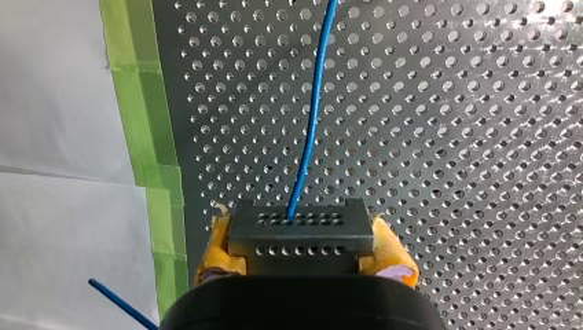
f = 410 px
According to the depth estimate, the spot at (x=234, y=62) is 370 millimeters from the camera.
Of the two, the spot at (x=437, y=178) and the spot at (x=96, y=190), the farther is the spot at (x=96, y=190).
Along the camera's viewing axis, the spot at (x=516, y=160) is 367 millimeters out.
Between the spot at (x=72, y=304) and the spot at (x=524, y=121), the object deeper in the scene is the spot at (x=72, y=304).
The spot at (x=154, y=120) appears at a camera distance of 405 millimeters.
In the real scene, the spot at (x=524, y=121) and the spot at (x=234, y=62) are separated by 256 millimeters, point to point.
